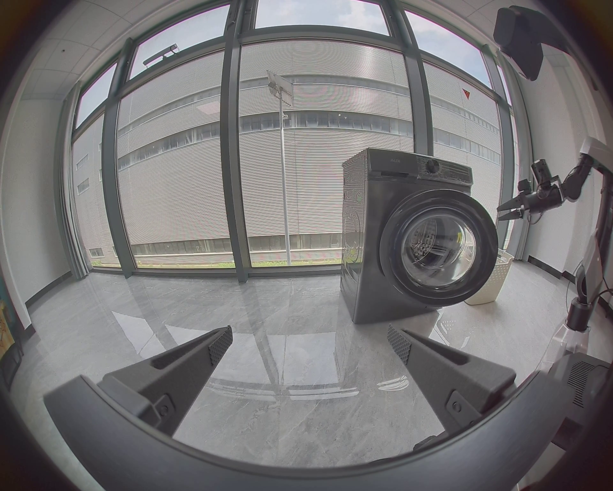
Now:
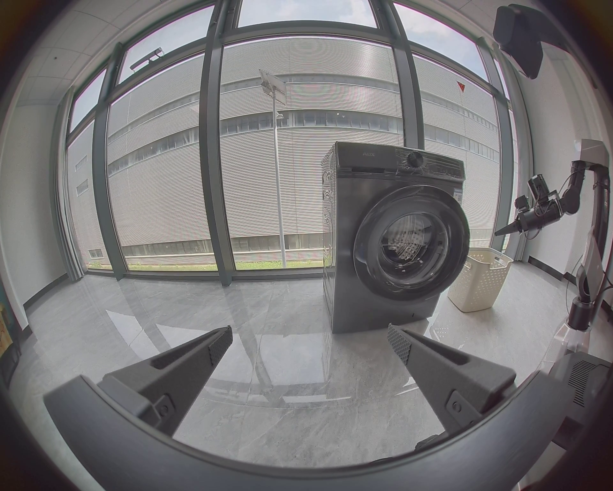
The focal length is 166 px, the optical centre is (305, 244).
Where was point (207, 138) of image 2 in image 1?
[229, 136]
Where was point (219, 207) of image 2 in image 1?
[238, 206]
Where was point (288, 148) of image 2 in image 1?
[306, 150]
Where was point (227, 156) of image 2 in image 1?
[246, 155]
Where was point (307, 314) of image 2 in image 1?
[327, 308]
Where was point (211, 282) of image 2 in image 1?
[227, 279]
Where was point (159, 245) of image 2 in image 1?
[172, 243]
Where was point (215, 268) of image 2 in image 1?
[231, 265]
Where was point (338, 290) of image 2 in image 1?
[363, 282]
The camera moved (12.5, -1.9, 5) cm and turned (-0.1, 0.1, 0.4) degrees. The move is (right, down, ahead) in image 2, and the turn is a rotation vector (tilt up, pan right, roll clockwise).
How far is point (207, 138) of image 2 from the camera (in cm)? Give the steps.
Match in image 1: (229, 136)
Lens distortion: too large to triangulate
Depth ≈ 87.9 cm
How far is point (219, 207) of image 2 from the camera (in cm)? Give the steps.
Match in image 1: (238, 206)
Lens distortion: too large to triangulate
Depth ≈ 110.6 cm
